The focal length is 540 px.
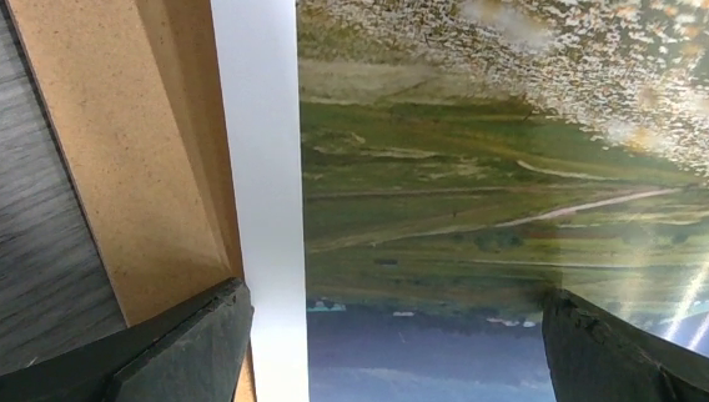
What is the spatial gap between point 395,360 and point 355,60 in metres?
0.087

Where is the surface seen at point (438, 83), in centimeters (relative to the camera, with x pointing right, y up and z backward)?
(1.7, 2.3, -10.7)

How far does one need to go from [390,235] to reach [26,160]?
3.00 inches

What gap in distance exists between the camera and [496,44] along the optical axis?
102 millimetres

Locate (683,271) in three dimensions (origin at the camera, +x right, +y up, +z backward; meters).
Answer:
(0.085, -0.018, -0.132)

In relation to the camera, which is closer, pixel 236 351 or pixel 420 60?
pixel 420 60

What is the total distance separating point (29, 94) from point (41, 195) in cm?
2.0

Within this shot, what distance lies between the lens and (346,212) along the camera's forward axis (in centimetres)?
12.6

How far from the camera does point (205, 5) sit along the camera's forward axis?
0.107 m

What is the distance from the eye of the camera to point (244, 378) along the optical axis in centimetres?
15.8

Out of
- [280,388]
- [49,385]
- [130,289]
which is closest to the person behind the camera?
[49,385]

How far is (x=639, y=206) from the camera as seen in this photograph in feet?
0.396

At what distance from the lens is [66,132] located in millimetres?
110

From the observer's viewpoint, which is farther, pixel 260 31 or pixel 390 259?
pixel 390 259

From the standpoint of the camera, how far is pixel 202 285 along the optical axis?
0.137 m

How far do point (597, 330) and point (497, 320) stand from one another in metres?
0.043

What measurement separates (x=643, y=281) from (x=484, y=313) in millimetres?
42

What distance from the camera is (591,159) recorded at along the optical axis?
0.375 feet

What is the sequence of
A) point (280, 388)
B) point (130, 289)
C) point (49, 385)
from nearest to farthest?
point (49, 385) < point (130, 289) < point (280, 388)

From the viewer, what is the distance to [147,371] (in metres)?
0.094

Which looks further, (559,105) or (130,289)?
(130,289)

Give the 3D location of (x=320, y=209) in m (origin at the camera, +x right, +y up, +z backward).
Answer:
(-0.008, -0.002, -0.126)

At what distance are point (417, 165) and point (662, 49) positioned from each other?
2.09 inches
